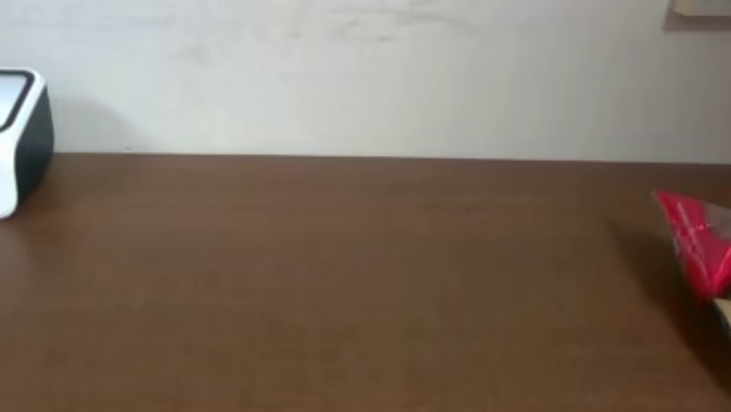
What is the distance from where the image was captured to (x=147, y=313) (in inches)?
15.41

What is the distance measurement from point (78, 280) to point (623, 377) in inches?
13.59

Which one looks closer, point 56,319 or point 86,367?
point 86,367

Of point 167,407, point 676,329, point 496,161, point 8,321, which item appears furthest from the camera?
point 496,161

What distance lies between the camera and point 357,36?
588 mm

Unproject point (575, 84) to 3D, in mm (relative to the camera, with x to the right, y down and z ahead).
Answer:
(192, -113, 630)

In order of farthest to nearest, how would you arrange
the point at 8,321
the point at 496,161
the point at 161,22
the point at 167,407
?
the point at 496,161 > the point at 161,22 > the point at 8,321 > the point at 167,407

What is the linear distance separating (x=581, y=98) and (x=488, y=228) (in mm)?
195

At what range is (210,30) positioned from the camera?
1.875 ft

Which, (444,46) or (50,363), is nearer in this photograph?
(50,363)

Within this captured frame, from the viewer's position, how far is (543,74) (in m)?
0.623

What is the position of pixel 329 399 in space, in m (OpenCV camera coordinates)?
(-0.020, 0.103, 0.342)

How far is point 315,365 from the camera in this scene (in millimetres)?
365

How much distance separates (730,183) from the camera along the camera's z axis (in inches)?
25.10

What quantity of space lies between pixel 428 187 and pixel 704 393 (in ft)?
0.902

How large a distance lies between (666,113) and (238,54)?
409 mm

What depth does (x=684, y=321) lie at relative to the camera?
43.3 cm

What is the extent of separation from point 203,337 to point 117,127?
0.309 meters

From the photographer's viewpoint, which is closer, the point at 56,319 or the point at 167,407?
the point at 167,407

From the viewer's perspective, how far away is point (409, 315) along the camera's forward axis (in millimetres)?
413

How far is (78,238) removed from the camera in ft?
1.524

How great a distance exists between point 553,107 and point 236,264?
1.157ft

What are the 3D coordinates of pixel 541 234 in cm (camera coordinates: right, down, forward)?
(13.5, 2.3, 52.1)
